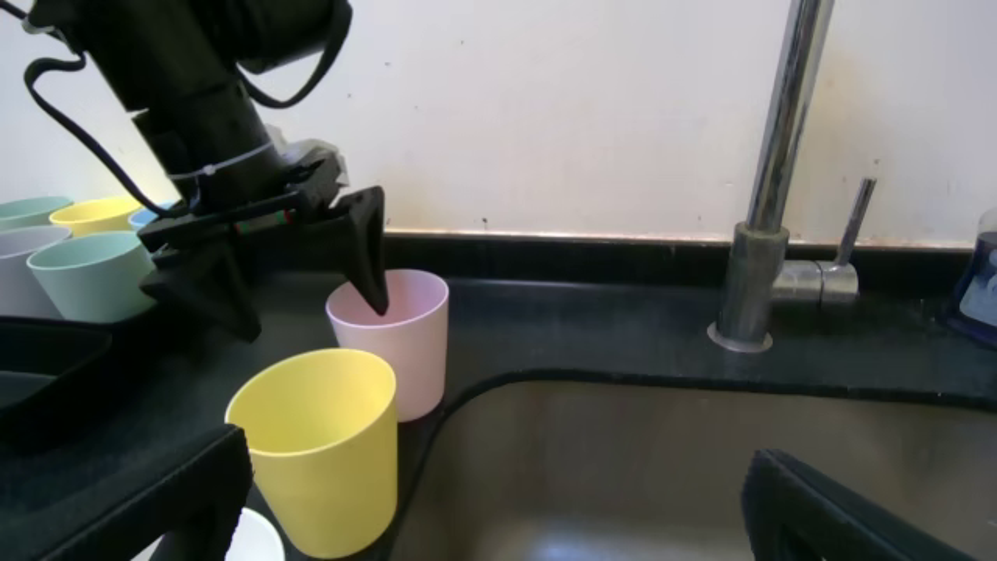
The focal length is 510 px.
1. Would a block dropped immediately to the image-right of the faucet crowd the space between the faucet and the pink cup?
[1] yes [2] no
[2] no
2. In a horizontally flipped copy of this photo, which side would the faucet be on compared with the pink cup, left or right?
[1] left [2] right
[1] left
